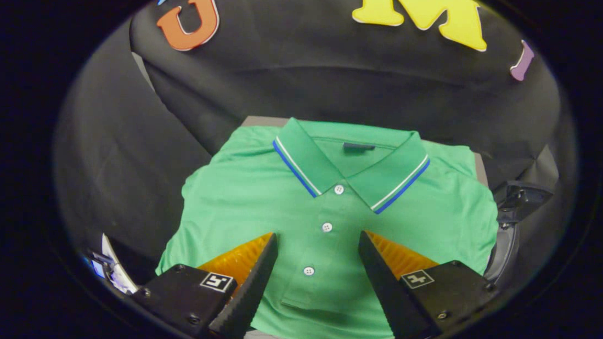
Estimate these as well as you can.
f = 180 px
- is point column 378, row 90 closer than 20 cm to the camera
- nope
- How far does point column 362, row 58 lie from the point of view of this shot?
- 36.0 cm
- I want to know how far point column 345, row 87 is from the camera.
- 47.2 cm
- I'm trying to figure out how much farther back point column 441, row 118 is than point column 315, row 37. Any idea?
- 12.7 cm
- How much distance separates the camera from point column 173, row 224?
- 83.1 cm
